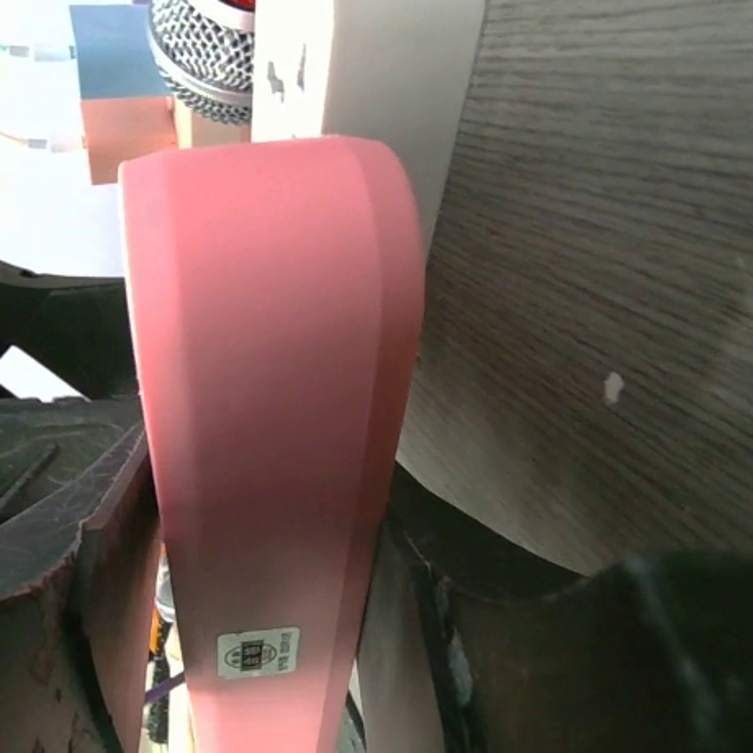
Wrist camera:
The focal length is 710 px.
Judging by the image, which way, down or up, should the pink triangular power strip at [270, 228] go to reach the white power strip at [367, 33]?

up

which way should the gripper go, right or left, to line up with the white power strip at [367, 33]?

right

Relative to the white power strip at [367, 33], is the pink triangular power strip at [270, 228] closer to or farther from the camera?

closer

